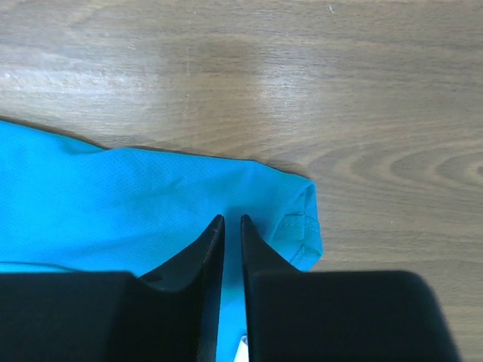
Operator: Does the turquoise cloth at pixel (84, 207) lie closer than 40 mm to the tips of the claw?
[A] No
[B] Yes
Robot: A
